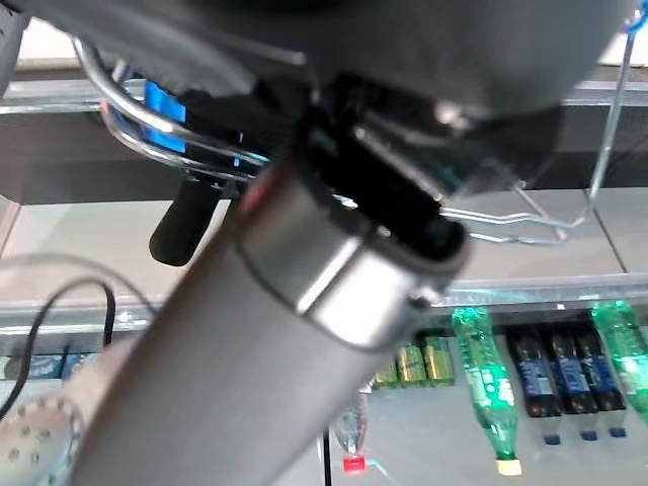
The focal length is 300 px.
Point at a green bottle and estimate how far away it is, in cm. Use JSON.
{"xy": [410, 361], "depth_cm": 64.4}
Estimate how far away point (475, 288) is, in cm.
47.1
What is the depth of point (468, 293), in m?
0.47
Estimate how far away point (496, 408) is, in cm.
42.8
